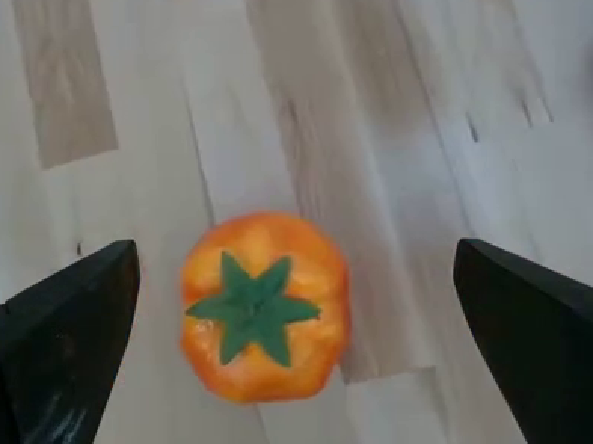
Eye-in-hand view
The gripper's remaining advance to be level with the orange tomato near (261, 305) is 2.5 inches.
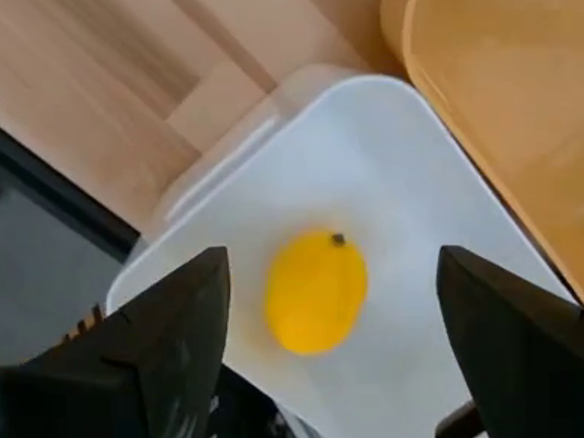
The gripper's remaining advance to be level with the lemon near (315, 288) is 4.2 inches.
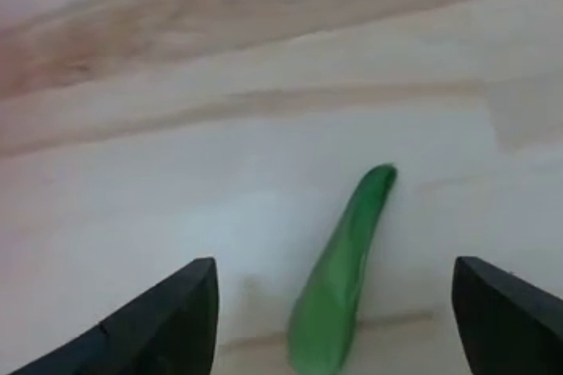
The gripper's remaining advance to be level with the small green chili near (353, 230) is 0.7 inches.
